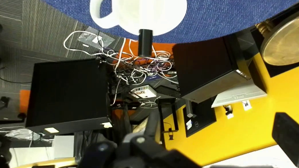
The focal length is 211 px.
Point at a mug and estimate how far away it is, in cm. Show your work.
Pixel: (168, 11)
Edge pixels: (90, 13), (185, 13)
Span in pixels = 185 − 90 = 95 px
Physical span ≈ 12.5 cm
Distance = focal length × physical span ÷ span in pixels = 211 × 12.5 ÷ 95 = 27.8 cm
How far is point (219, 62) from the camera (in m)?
1.406
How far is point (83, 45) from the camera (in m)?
1.570
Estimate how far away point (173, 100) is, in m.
2.942
